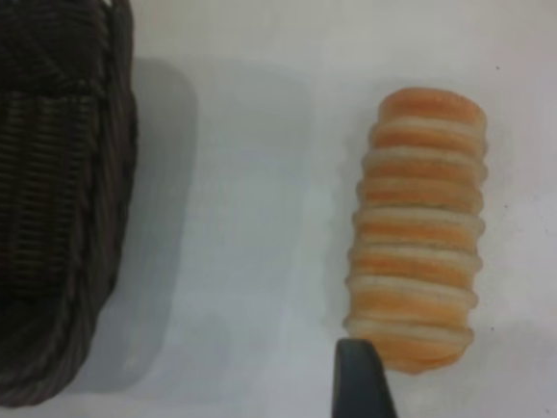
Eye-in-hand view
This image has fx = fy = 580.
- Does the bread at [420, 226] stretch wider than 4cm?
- yes
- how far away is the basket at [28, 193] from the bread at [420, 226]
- I'd say 22.9cm.
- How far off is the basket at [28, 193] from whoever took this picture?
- 35.6cm from the camera.
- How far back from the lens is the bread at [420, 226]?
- The bread at [420, 226] sits about 27.9cm away.
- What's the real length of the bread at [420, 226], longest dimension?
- I'd guess 14.2cm.
